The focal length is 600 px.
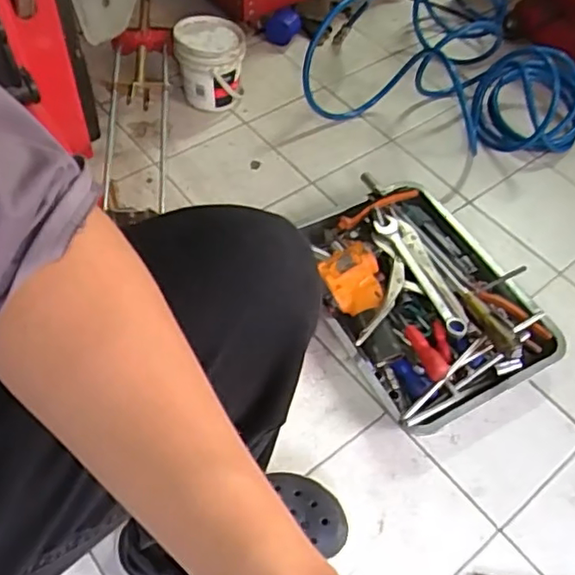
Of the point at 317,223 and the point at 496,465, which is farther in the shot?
the point at 317,223

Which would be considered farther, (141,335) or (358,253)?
(358,253)

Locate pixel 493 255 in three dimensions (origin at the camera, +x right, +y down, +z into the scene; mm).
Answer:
(345, -53, 1004)

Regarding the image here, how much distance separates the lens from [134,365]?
0.809 feet

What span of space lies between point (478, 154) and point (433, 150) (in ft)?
0.277

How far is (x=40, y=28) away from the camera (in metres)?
1.053

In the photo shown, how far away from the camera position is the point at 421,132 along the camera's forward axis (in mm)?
1175

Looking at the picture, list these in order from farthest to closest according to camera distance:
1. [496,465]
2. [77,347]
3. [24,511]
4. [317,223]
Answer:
[317,223]
[496,465]
[24,511]
[77,347]

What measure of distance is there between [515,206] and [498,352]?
1.266ft

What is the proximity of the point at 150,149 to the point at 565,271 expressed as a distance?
747 mm

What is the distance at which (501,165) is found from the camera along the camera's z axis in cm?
113.4

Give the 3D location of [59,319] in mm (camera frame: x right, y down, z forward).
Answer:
(-94, 13, 251)

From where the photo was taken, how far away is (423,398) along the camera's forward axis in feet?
2.569

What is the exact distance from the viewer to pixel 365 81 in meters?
1.289

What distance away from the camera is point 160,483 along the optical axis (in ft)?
0.755

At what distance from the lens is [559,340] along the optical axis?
842mm

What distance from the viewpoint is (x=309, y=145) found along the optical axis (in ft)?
3.714

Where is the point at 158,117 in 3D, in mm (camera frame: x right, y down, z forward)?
(-238, -313, 1115)

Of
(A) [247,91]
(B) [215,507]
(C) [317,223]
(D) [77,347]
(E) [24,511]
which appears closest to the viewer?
(B) [215,507]

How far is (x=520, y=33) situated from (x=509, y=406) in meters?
0.981

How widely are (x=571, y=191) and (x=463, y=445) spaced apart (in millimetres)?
585

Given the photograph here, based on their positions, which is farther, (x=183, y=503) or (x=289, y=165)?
(x=289, y=165)

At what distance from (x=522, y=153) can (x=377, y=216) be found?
404 millimetres
